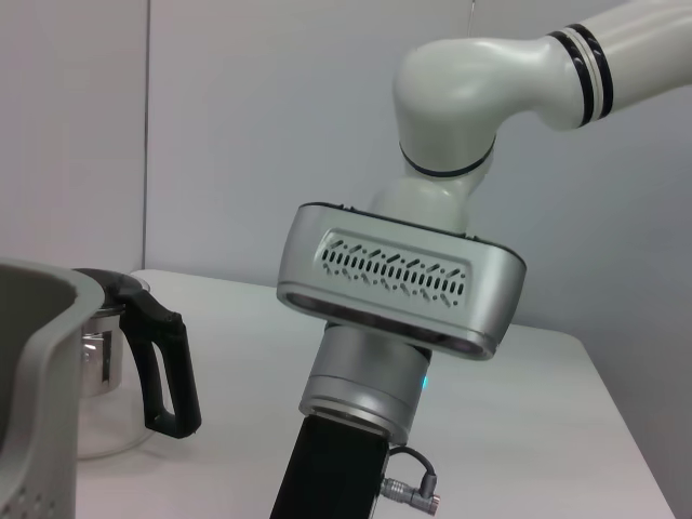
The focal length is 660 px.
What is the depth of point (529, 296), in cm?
85.1
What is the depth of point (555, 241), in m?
0.83
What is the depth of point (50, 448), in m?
0.23
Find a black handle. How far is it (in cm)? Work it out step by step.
Pixel: (147, 323)
Endpoints: (143, 289), (180, 437)
Span in the image = sqrt((180 - 143)^2 + (437 - 289)^2) = 153 px
Real span ≈ 10.9 cm
Depth = focal length * real span / span in the image = 660 * 10.9 / 153 = 47.0 cm
